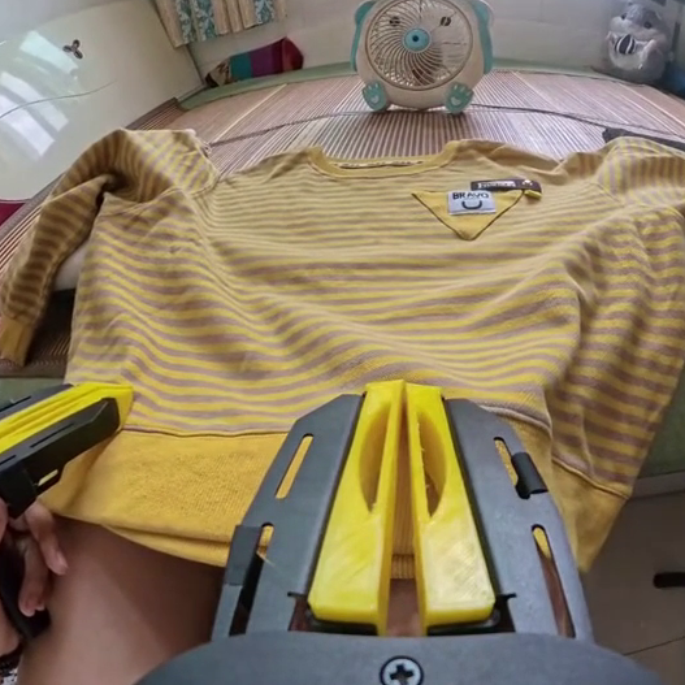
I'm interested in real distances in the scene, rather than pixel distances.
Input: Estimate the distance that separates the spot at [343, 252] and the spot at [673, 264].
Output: Close to 373mm.
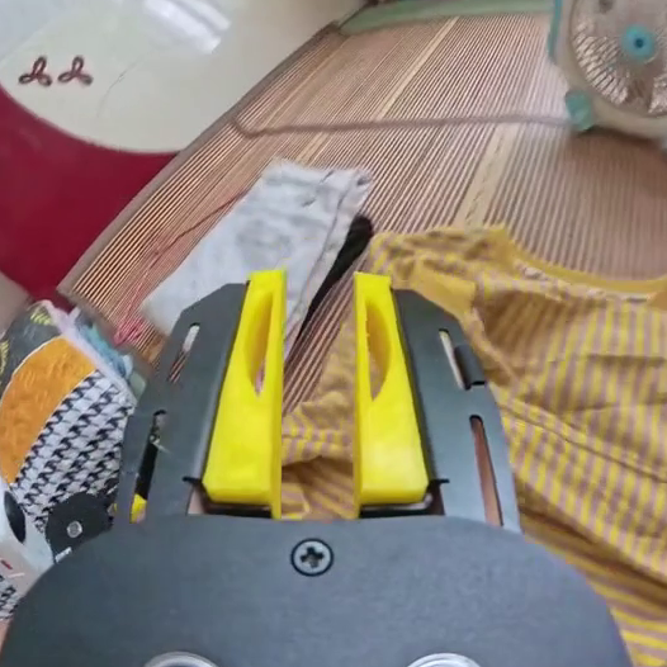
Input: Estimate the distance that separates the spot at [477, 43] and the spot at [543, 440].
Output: Close to 1105mm.
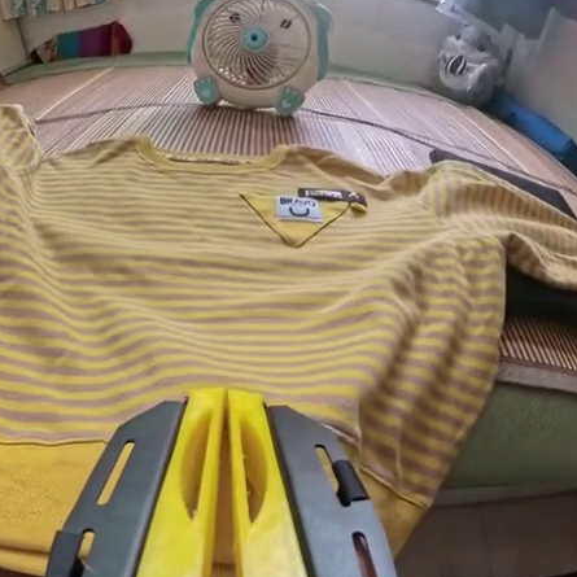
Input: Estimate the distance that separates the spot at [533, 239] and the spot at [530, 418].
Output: Close to 283mm.
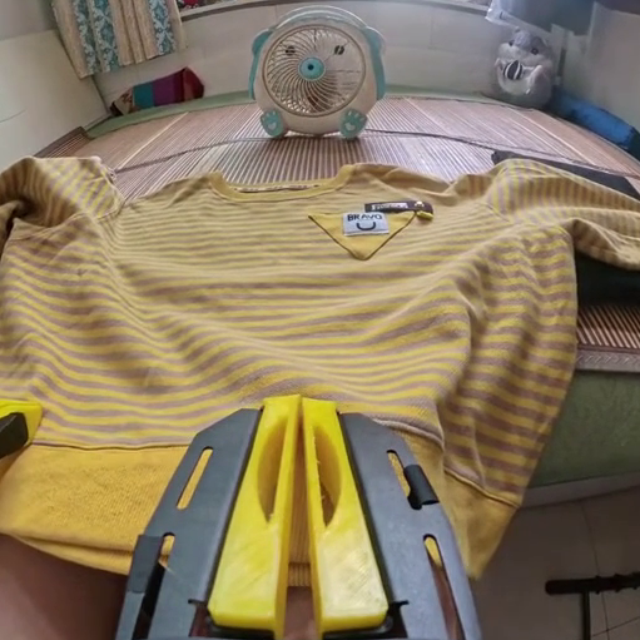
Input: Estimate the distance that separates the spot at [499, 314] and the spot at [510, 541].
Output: Close to 665mm.
